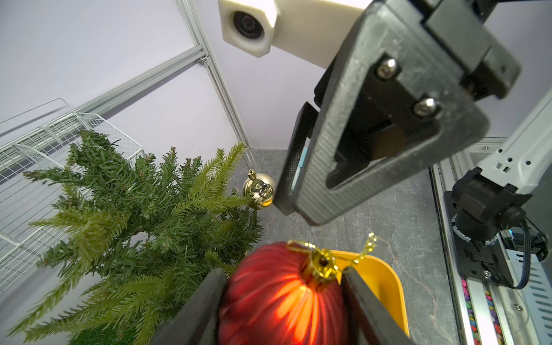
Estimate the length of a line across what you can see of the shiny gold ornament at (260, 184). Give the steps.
True span ≈ 4.4 cm
Edge pixels: (255, 201), (264, 174)
Span in pixels = √((264 - 255)² + (201 - 174)²) = 28 px
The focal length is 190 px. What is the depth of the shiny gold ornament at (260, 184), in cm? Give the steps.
Distance from the camera = focal length × true span / span in pixels = 190 × 4.4 / 28 = 29.9 cm
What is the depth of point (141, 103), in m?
0.559
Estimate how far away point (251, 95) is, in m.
0.773
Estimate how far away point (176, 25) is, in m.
0.629
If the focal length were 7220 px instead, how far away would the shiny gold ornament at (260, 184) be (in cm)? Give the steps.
Distance from the camera = focal length × true span / span in pixels = 7220 × 4.4 / 28 = 1134.6 cm
